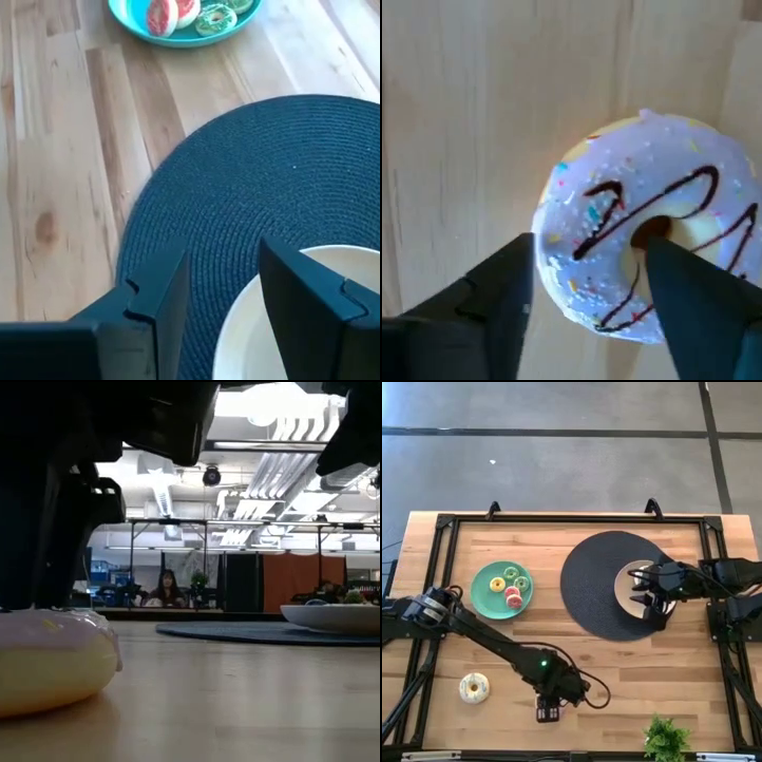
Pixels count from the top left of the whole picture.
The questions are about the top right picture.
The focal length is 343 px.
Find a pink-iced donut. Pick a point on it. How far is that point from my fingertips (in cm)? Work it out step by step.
Where the fingertips would meet: at (598, 252), depth ≈ 11.0 cm
Pink-iced donut: at (702, 211), depth ≈ 11.2 cm
Forward = object depth − fingertip depth = 11.2 − 11.0 = 0.2 cm
Right of the fingertips ≈ 3.5 cm
Down from the fingertips ≈ -1.3 cm
Distance = √(forward² + right² + down²) = √(0.2² + 3.5² + (-1.3)²) = 3.7 cm
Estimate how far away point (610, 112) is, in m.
0.13
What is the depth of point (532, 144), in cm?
13.0
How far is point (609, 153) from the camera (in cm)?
10.1
